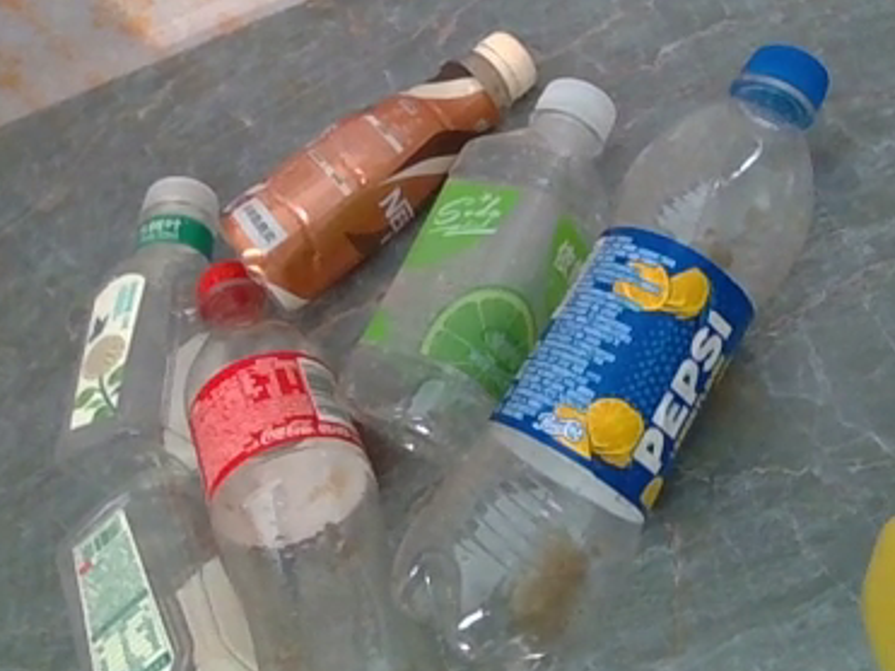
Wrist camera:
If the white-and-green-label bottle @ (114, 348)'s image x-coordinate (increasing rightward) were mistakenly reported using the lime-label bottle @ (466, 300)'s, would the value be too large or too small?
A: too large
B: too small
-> A
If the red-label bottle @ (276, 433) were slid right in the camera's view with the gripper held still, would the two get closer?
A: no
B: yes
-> B
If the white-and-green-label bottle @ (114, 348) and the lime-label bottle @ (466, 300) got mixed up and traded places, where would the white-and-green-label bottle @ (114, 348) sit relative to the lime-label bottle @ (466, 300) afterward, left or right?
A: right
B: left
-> A
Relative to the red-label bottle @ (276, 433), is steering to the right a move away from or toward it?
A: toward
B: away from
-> B
